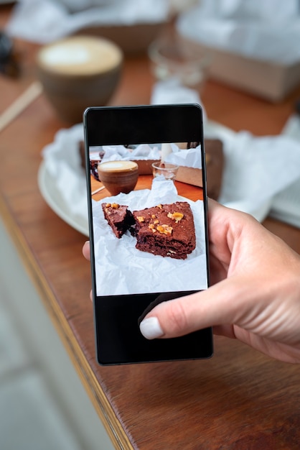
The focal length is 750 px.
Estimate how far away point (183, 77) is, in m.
0.87
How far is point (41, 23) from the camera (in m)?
1.00
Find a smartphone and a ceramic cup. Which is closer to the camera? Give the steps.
Smartphone: pixel (146, 224), depth ≈ 50.0 cm
Ceramic cup: pixel (79, 74), depth ≈ 75.6 cm
Compare the depths: 50.0 < 75.6
Closer: smartphone
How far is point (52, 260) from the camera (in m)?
0.63
